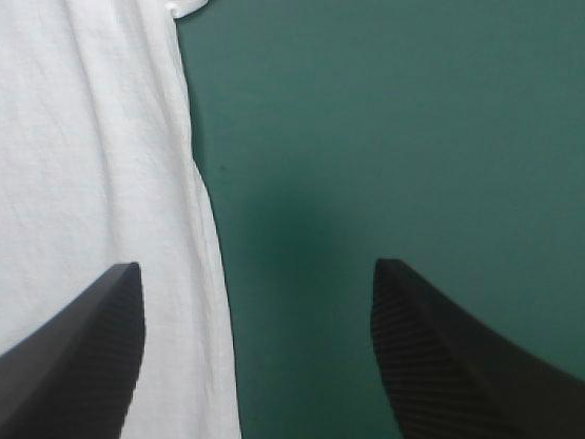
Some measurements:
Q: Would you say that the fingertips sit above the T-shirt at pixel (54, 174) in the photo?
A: No
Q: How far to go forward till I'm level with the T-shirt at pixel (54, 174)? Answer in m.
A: 0.183 m
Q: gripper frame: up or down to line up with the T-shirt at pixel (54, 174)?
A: Down
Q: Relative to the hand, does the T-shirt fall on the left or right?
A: Left
